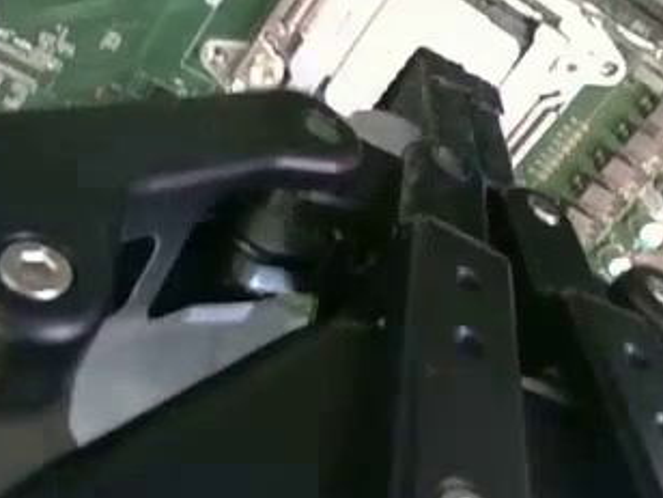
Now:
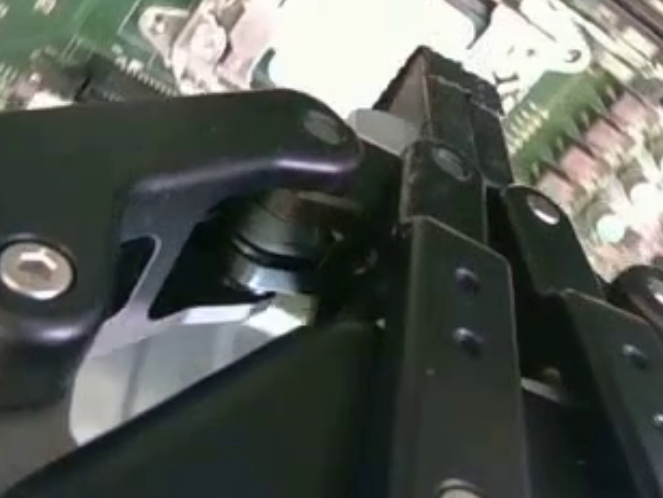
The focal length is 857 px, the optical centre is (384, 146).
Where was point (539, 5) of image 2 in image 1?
[577, 23]
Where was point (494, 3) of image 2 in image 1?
[535, 22]
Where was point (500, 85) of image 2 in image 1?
[542, 99]
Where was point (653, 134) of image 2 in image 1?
out of view
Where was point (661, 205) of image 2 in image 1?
out of view
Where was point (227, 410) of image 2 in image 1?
on the gripper
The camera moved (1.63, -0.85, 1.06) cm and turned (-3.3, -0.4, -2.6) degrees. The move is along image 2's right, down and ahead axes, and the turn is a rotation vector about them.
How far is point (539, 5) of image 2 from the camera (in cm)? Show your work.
Match in image 1: (577, 23)
Lens distortion: small
Corrected for the turn = (577, 23) rotated by (3.3, 0.4, 2.6) degrees = (592, -19)
Shift in x = 592 − 539 = 53 px
Pixels from centre = 592 − 384 = 208 px
Depth = (focal length × move right − pixels from centre × move ahead) / shift = (857 × 1.63 − 208 × 1.06) / 53 = (1396.91 − 220.48) / 53 = 1176.43 / 53 = 22.2 cm
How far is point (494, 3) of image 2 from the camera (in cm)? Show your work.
Match in image 1: (535, 22)
Lens distortion: small
Corrected for the turn = (535, 22) rotated by (3.3, 0.4, 2.6) degrees = (549, -22)
Shift in x = 549 − 494 = 55 px
Pixels from centre = 549 − 384 = 165 px
Depth = (focal length × move right − pixels from centre × move ahead) / shift = (857 × 1.63 − 165 × 1.06) / 55 = (1396.91 − 174.9) / 55 = 1222.01 / 55 = 22.2 cm
